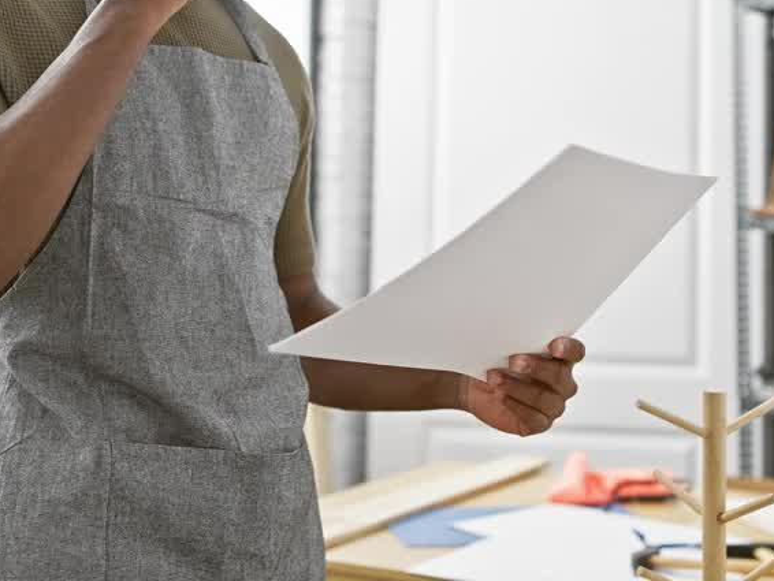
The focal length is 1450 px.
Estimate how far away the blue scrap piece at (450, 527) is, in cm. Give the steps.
Edge pixels: (391, 534), (515, 509)
True span ~ 19.0 cm
Span in pixels = sqrt((515 - 391)**2 + (534 - 509)**2) = 126 px
Depth = focal length * true span / span in pixels = 1450 * 19.0 / 126 = 218.7 cm
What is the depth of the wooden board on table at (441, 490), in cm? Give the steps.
Edge pixels: (322, 537), (541, 458)
True span ~ 38.1 cm
Span in pixels = sqrt((541 - 322)**2 + (537 - 458)**2) = 233 px
Depth = focal length * true span / span in pixels = 1450 * 38.1 / 233 = 237.1 cm
